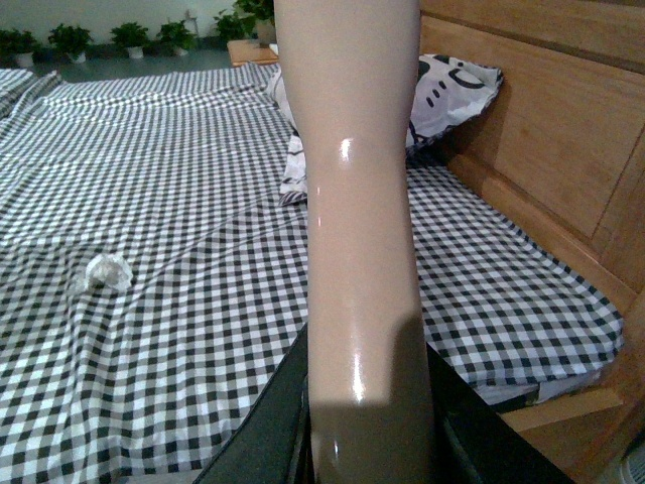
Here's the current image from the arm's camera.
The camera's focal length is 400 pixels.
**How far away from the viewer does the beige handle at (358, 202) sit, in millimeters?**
About 84 mm

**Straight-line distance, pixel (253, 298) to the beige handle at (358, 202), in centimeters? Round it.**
About 45 cm

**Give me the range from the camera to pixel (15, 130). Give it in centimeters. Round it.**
About 102 cm

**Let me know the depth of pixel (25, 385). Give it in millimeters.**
About 422 mm

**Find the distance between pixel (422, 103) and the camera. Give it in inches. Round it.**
About 27 in

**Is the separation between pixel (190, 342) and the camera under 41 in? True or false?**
True

